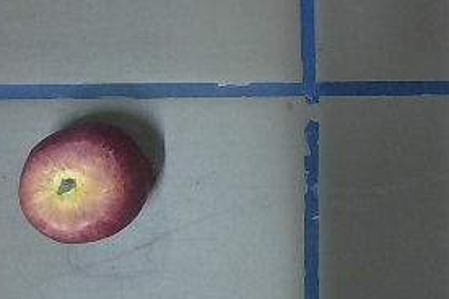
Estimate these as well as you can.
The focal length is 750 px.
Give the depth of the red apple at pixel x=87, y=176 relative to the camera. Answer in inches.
The depth is 17.8 in.

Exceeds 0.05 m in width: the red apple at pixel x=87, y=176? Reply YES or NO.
YES.

